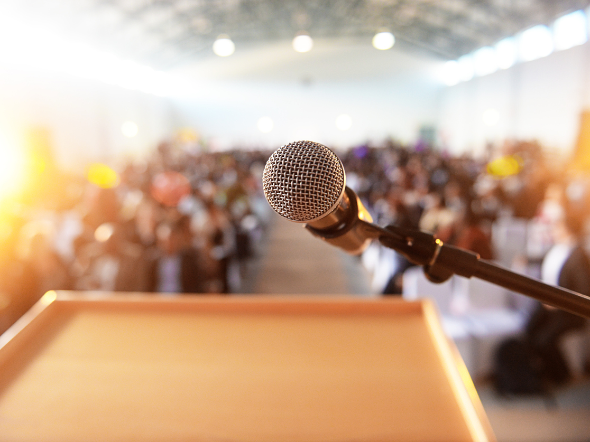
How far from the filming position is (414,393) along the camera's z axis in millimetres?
787

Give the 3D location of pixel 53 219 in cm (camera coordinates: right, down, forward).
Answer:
(-305, -2, 486)

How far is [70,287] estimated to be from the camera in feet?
11.4

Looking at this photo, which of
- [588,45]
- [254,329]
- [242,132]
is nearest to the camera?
[254,329]

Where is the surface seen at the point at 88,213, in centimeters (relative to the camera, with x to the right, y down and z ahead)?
(-229, -8, 429)

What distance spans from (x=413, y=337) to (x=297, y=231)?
7.72 meters

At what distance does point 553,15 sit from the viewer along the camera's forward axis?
10.9m

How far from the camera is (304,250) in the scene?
24.0 feet

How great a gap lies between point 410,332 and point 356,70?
2110 cm

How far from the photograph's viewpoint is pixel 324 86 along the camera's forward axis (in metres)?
20.5

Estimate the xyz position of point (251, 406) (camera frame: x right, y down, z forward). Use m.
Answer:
(-0.08, 0.36, 0.75)

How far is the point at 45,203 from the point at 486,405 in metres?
7.42

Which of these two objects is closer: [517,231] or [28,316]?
[28,316]

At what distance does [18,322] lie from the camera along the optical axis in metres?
1.00

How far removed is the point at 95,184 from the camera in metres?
4.75

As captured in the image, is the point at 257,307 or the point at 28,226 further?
the point at 28,226

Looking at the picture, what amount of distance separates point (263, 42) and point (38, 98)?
12.4m

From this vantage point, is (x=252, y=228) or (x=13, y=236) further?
(x=252, y=228)

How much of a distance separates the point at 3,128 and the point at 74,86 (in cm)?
377

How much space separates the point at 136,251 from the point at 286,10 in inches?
581

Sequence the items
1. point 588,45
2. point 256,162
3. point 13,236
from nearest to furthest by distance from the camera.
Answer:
point 13,236 < point 588,45 < point 256,162

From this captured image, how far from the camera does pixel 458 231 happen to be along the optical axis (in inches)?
154

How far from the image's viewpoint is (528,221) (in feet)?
18.2
